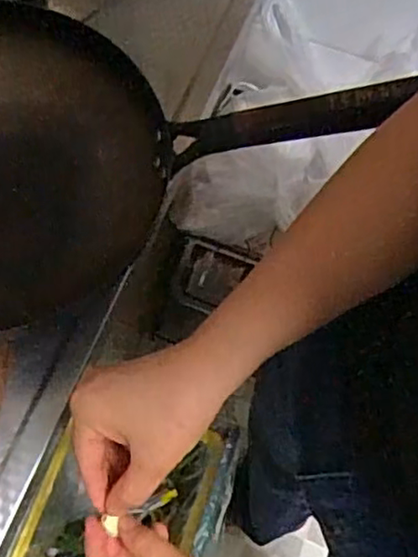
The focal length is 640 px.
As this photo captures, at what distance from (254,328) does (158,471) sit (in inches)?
4.10

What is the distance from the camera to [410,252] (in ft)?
1.30

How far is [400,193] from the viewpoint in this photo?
0.39m

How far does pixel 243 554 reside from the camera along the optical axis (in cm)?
119.7

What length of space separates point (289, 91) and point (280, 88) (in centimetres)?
1.1

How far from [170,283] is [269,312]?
621mm

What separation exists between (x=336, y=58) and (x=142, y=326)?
1.572ft

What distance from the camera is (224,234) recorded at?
0.82m

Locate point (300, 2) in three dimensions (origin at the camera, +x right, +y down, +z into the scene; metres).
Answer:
(0.107, -0.332, 0.784)

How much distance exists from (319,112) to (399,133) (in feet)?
0.34

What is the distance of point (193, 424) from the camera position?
38.6cm

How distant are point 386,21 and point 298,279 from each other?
1.754 feet

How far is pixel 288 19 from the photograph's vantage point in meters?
0.80

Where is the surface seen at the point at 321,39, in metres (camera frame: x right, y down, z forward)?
(0.137, -0.301, 0.822)

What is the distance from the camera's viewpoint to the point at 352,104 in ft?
1.58

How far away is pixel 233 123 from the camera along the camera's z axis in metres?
0.49

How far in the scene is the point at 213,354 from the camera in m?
0.39

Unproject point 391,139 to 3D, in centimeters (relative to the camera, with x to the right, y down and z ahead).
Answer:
(10.7, -8.3, 39.9)
